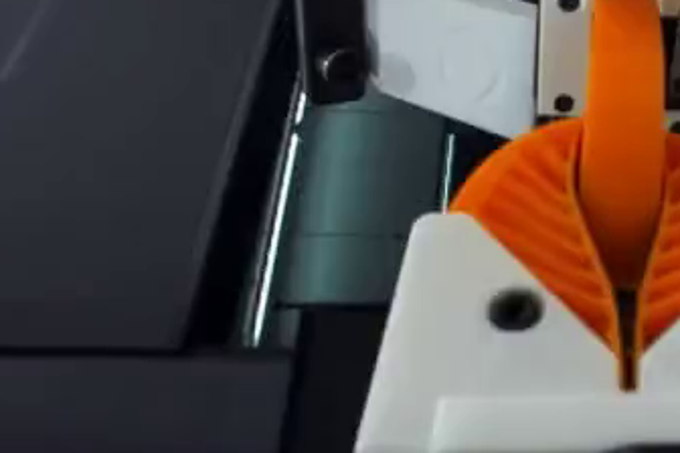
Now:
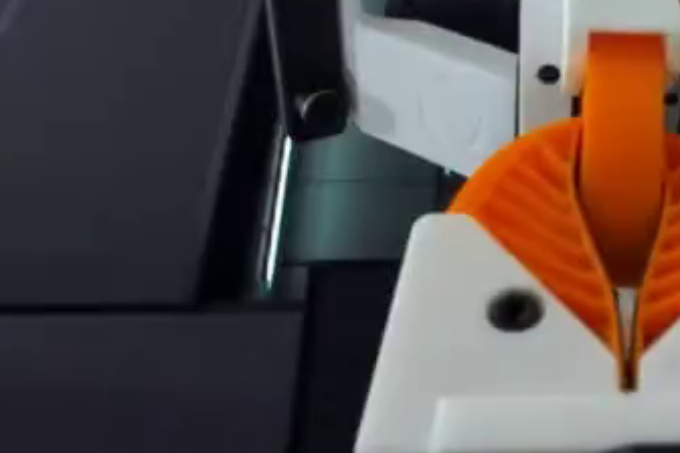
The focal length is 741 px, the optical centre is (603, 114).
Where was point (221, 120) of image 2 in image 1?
[219, 163]
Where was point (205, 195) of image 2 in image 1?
[199, 238]
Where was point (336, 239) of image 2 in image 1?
[329, 283]
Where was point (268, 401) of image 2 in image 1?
[251, 451]
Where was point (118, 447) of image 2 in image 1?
out of view
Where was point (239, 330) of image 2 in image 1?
[226, 376]
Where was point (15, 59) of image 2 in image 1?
[17, 99]
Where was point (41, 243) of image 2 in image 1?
[29, 284]
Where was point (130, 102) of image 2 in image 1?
[129, 143]
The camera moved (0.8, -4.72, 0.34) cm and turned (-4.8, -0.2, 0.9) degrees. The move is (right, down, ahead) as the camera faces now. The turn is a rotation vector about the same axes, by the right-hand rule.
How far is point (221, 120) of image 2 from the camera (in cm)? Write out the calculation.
In image 1: (219, 163)
Lens distortion: small
With the camera's turn undone = (219, 163) rotated by (4.8, 0.2, -0.9) degrees = (224, 107)
Shift in y = 107 - 120 = -13 px
Pixels from centre = 107 - 114 = -7 px
Depth = (focal length · move down - pixels from centre · move ahead) / shift = (741 · (-4.72) - (-7) · 0.34) / (-13) = (-3497.52 - (-2.38)) / (-13) = -3495.14 / (-13) = 268.9 cm
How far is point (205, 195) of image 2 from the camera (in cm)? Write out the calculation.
In image 1: (199, 238)
Lens distortion: small
With the camera's turn undone = (199, 238) rotated by (4.8, 0.2, -0.9) degrees = (208, 181)
Shift in y = 181 - 195 = -14 px
Pixels from centre = 181 - 114 = 67 px
Depth = (focal length · move down - pixels from centre · move ahead) / shift = (741 · (-4.72) - 67 · 0.34) / (-14) = (-3497.52 - 22.78) / (-14) = -3520.3 / (-14) = 251.5 cm
